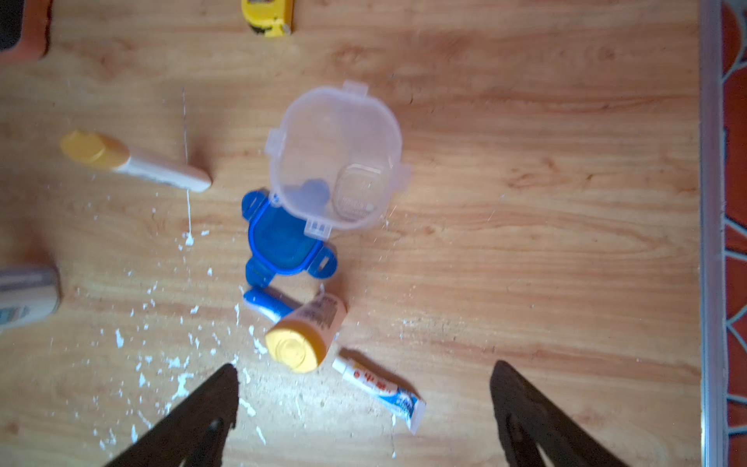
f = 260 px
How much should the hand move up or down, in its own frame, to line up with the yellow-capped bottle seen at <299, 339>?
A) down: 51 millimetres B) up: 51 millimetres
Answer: A
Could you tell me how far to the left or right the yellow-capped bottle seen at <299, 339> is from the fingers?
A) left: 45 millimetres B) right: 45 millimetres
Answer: A
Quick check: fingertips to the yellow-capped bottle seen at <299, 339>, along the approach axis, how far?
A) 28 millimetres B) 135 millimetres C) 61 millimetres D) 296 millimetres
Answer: C
